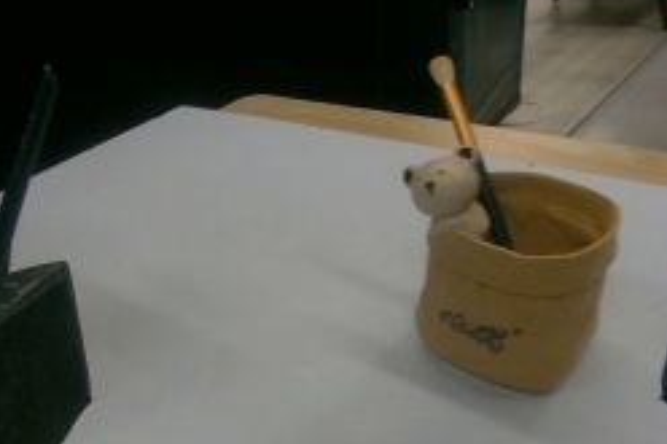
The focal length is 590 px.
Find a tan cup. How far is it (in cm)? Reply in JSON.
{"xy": [509, 300], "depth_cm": 23.8}
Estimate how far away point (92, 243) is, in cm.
43.0
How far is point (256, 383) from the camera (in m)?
0.296
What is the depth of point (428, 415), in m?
0.265
